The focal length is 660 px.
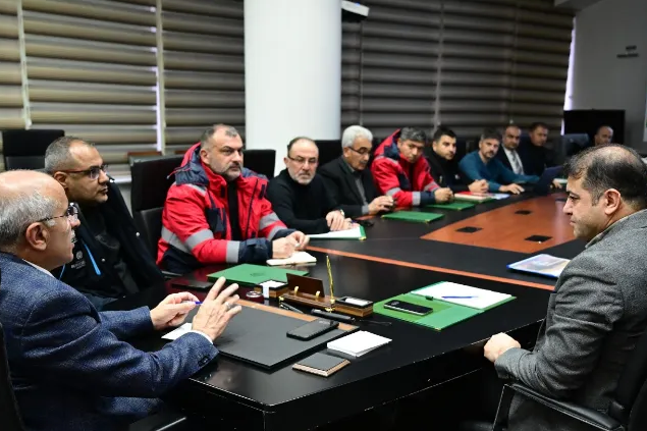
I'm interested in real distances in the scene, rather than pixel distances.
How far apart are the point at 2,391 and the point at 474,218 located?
323 centimetres

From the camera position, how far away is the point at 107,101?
638 cm

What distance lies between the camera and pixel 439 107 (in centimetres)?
903

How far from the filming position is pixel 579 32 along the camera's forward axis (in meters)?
10.5

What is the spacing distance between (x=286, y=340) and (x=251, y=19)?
392 cm

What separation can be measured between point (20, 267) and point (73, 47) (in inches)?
200

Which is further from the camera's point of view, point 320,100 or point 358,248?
point 320,100

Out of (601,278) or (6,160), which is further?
(6,160)

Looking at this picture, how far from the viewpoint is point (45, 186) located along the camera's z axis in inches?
62.7

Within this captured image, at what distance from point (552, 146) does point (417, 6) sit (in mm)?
2511

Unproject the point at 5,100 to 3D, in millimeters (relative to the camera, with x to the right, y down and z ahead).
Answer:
(-2649, -960, 5776)

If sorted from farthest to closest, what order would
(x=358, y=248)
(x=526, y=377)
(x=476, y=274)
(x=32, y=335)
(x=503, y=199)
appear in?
(x=503, y=199) → (x=358, y=248) → (x=476, y=274) → (x=526, y=377) → (x=32, y=335)

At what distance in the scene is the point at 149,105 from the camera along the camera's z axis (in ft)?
22.2

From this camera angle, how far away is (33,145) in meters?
5.68

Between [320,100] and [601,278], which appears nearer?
[601,278]

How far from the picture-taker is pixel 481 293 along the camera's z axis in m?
2.34

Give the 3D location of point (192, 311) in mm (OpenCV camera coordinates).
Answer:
(-427, 315, 2192)

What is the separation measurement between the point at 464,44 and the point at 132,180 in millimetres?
6914

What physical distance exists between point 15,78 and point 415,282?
463 centimetres

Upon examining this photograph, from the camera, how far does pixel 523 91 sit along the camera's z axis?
32.2ft

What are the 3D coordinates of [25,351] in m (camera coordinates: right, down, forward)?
(-0.61, 0.28, 1.41)

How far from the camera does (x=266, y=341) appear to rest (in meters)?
1.87

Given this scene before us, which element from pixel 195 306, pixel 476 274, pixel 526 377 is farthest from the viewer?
pixel 476 274
